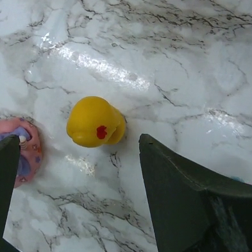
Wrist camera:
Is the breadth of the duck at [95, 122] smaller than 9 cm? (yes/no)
Yes
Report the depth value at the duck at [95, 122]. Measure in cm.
17.2
